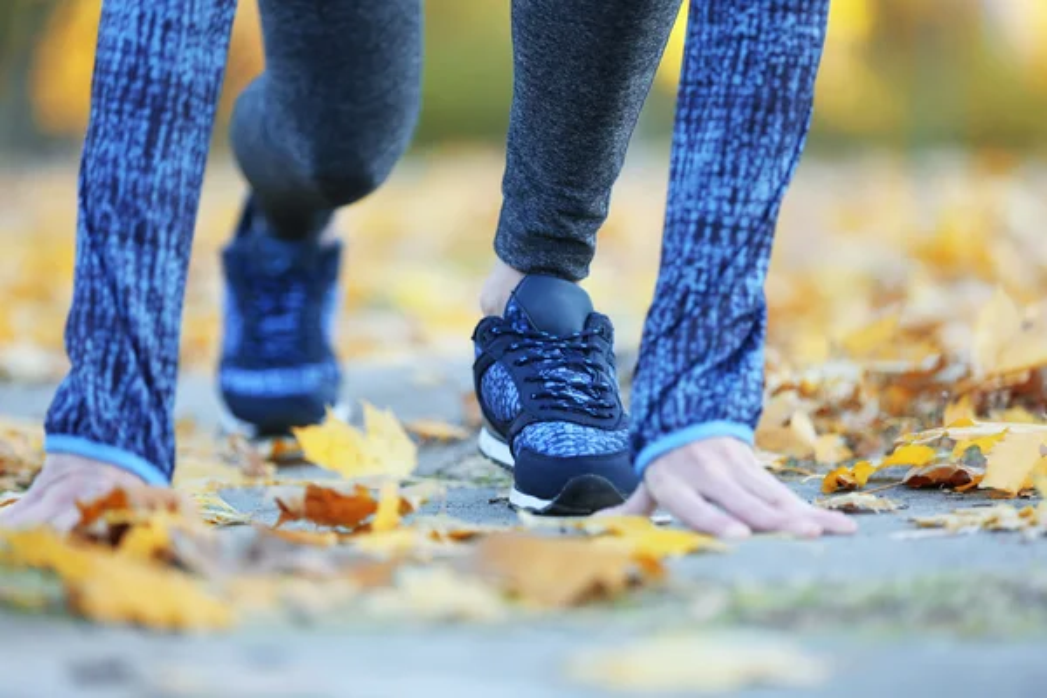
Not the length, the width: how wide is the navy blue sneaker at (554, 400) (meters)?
0.08 m.
